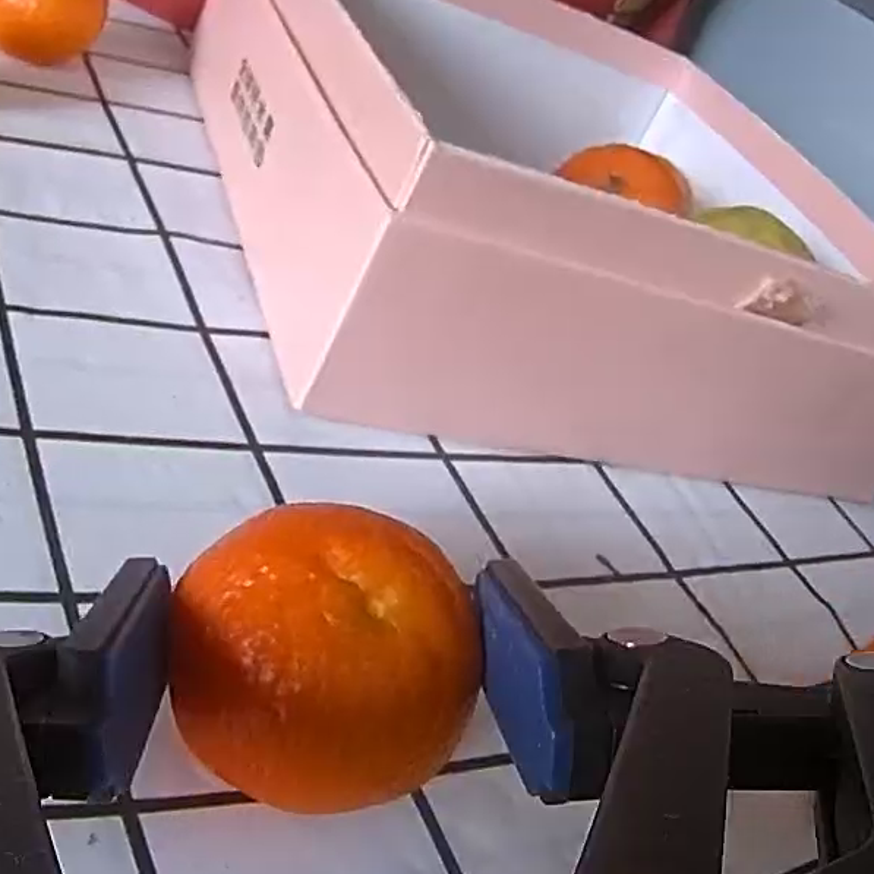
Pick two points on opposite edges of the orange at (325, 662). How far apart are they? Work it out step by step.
Real span ≈ 4.0 cm
Edges: (325, 504), (325, 813)
Span in pixels = 813 − 504 = 309 px
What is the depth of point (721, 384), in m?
0.261
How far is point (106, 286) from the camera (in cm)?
24.7
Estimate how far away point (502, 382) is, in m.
0.244
